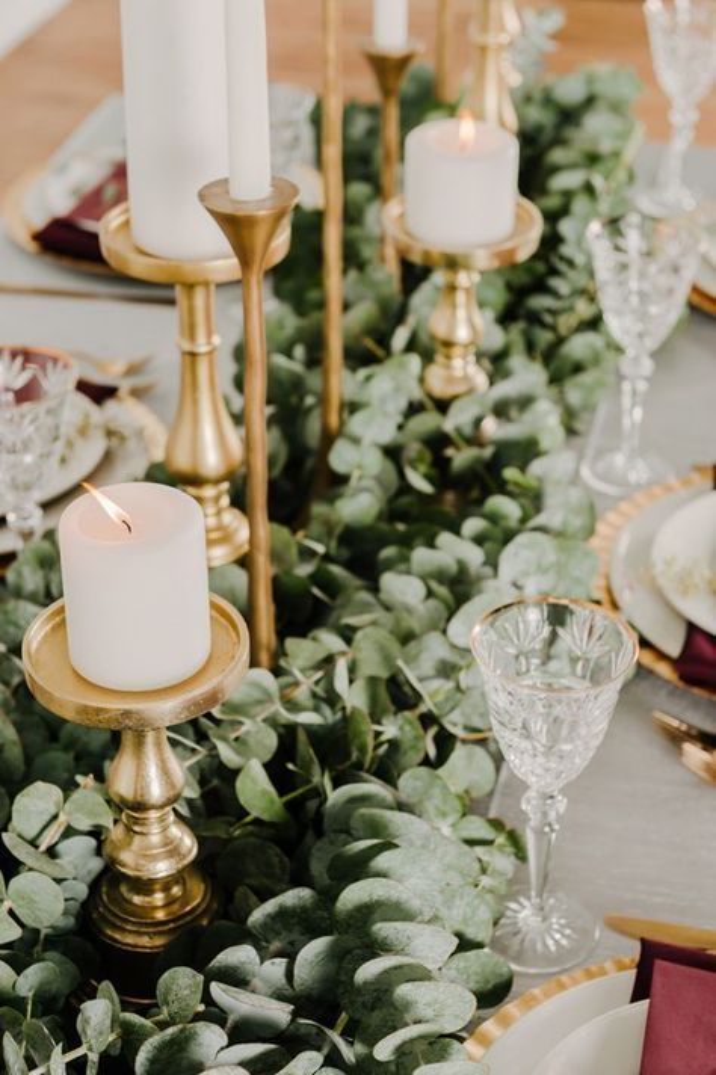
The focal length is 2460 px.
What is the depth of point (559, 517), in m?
1.456
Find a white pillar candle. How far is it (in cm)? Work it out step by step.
Position in the image: (135, 586)
Endpoints: (129, 483), (142, 689)
Span in pixels = √((142 - 129)² + (689 - 483)²) = 206 px
True span ≈ 9.3 cm
Distance = focal length × true span / span in pixels = 2460 × 9.3 / 206 = 111.1 cm
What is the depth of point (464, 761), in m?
1.282
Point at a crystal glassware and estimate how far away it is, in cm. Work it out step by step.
Position in the image: (550, 748)
Endpoints: (541, 971), (556, 600)
Span in pixels = √((556 - 541)² + (971 - 600)²) = 371 px
True span ≈ 18.8 cm
Distance = focal length × true span / span in pixels = 2460 × 18.8 / 371 = 124.7 cm
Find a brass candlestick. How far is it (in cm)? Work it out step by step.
Position in the image: (254, 264)
Endpoints: (249, 201), (263, 663)
Span in pixels = √((263 - 249)² + (663 - 201)²) = 462 px
True span ≈ 22.8 cm
Distance = focal length × true span / span in pixels = 2460 × 22.8 / 462 = 121.4 cm
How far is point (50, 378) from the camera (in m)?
1.543
